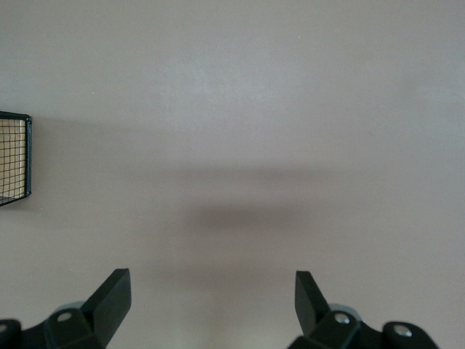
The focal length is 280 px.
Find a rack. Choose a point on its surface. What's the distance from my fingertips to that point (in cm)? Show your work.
Where the fingertips would meet: at (215, 278), depth ≈ 16.4 cm
Rack: at (14, 155), depth ≈ 50.9 cm
Forward = object depth - fingertip depth = 50.9 - 16.4 = 34.5 cm
Right of the fingertips ≈ -39.0 cm
Down from the fingertips ≈ -9.6 cm
Total distance = √(forward² + right² + down²) = √(34.5² + (-39.0)² + (-9.6)²) = 52.9 cm
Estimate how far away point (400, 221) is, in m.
0.566
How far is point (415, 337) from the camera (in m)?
0.093
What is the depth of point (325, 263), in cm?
58.1
